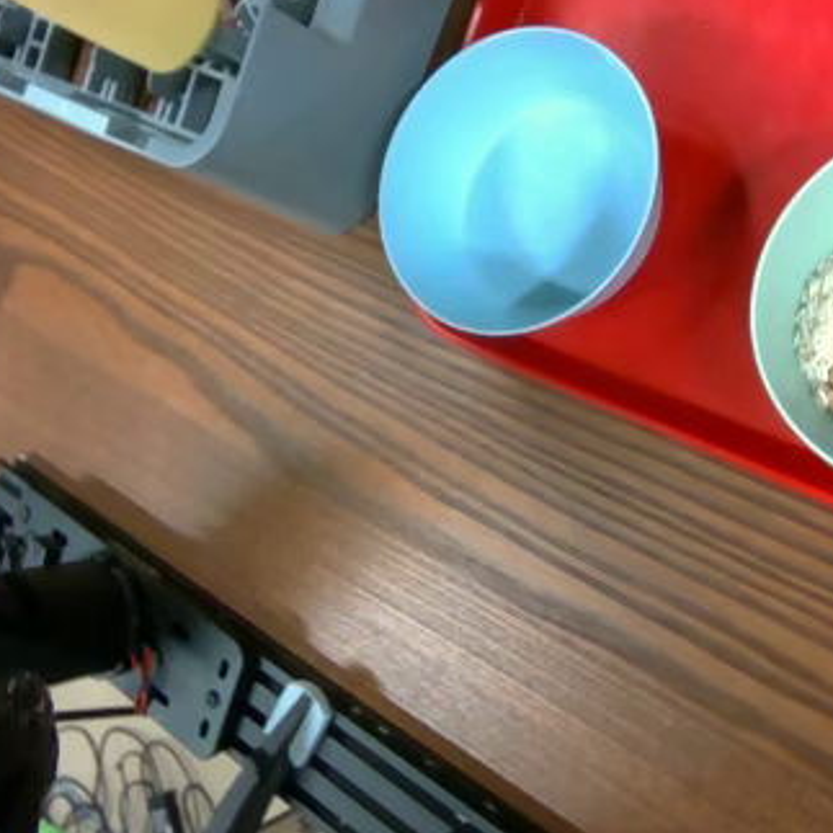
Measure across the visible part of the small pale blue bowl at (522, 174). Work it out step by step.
True span ≈ 11.2 cm
Opposite edges: (382, 181), (658, 181)
Apparent span = 658 - 382 = 276 px
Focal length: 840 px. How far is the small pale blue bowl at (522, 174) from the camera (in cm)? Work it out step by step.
Depth = focal length * true span / apparent span = 840 * 11.2 / 276 = 34.1 cm
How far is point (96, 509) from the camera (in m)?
0.513
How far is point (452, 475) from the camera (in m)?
0.387
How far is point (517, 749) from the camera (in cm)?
36.7
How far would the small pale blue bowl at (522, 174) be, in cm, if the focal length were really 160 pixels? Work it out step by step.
Depth = focal length * true span / apparent span = 160 * 11.2 / 276 = 6.5 cm
